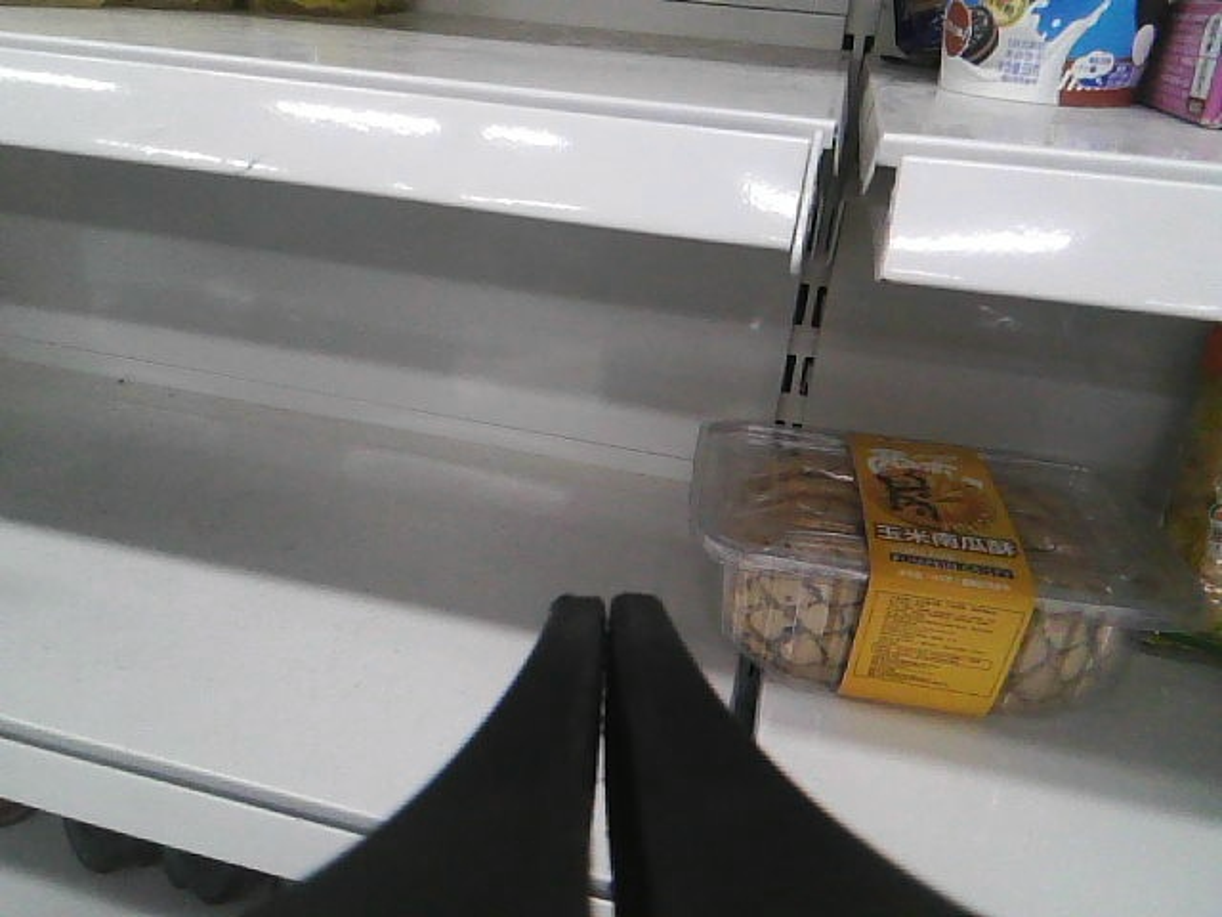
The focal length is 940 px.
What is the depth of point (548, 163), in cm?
25.8
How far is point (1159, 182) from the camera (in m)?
0.21
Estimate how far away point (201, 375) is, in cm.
77.5
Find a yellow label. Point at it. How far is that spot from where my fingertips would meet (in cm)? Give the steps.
Where the fingertips would meet: pixel (610, 667), depth ~ 12.0 cm
Yellow label: pixel (917, 572), depth ~ 43.7 cm
Forward = object depth - fingertip depth = 43.7 - 12.0 = 31.7 cm
Right of the fingertips ~ 14.2 cm
Down from the fingertips ~ 3.5 cm
Straight-line distance = sqrt(forward**2 + right**2 + down**2) = sqrt(31.7**2 + 14.2**2 + 3.5**2) = 34.9 cm
